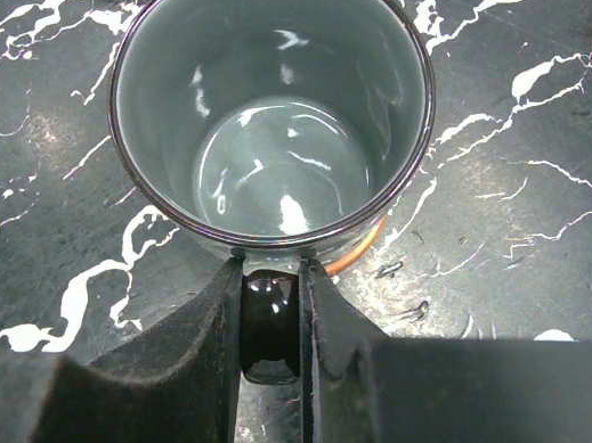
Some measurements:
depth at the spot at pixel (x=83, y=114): 9.5 in
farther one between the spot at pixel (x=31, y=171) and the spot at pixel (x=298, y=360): The spot at pixel (x=31, y=171)
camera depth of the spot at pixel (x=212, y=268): 8.7 in
